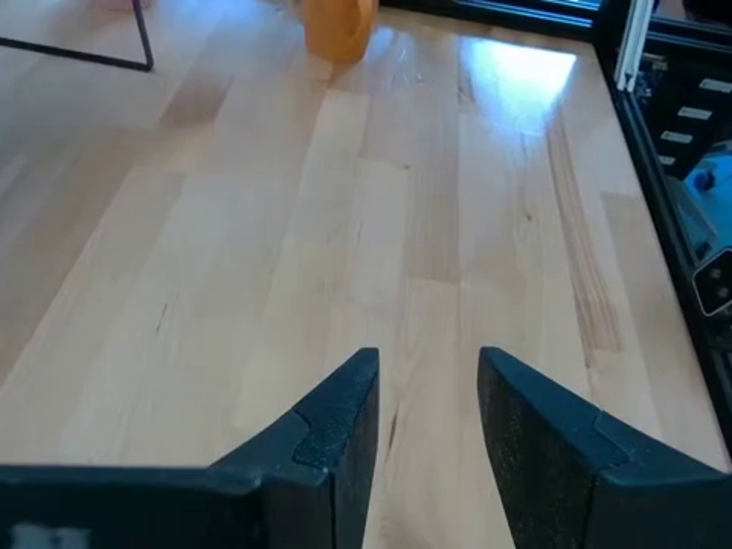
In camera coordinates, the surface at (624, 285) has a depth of 41cm.
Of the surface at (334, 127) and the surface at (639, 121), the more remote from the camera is the surface at (639, 121).
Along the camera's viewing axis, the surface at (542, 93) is 58cm out.
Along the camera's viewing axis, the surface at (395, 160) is 47cm out.
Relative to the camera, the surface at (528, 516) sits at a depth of 8cm.
